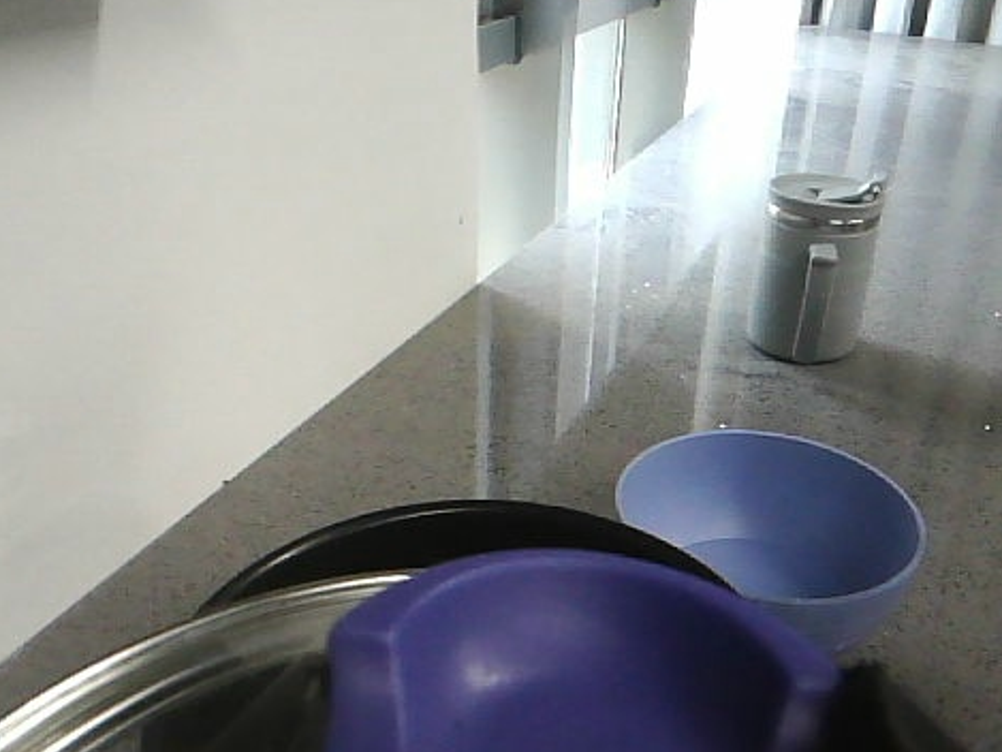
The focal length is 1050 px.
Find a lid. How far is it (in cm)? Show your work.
Position in the image: (821, 197)
Edges: (772, 198), (883, 198)
Size in the image = 883 - 772 = 111 px
True size ≈ 8.0 cm
Distance from the camera = focal length × true size / size in the image = 1050 × 8.0 / 111 = 75.7 cm
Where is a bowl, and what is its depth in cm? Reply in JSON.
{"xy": [802, 524], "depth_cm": 57.0}
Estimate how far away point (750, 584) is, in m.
0.547
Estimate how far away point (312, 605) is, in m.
0.240
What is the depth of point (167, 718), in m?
0.224
